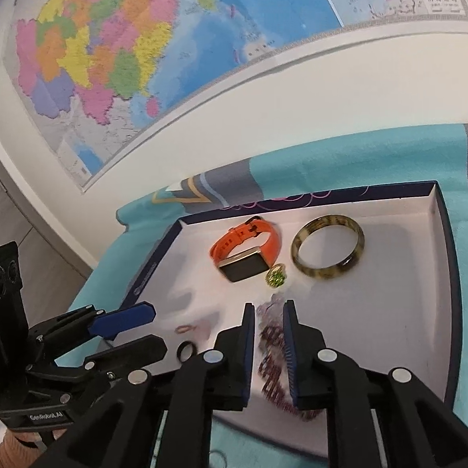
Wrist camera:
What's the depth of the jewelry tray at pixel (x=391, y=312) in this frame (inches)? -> About 5.4in
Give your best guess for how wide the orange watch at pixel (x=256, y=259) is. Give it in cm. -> About 6.1cm
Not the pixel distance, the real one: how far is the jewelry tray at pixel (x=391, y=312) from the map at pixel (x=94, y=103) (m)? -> About 0.525m
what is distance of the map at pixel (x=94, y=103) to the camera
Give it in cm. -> About 30.4cm
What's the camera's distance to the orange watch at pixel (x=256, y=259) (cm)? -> About 20.2cm
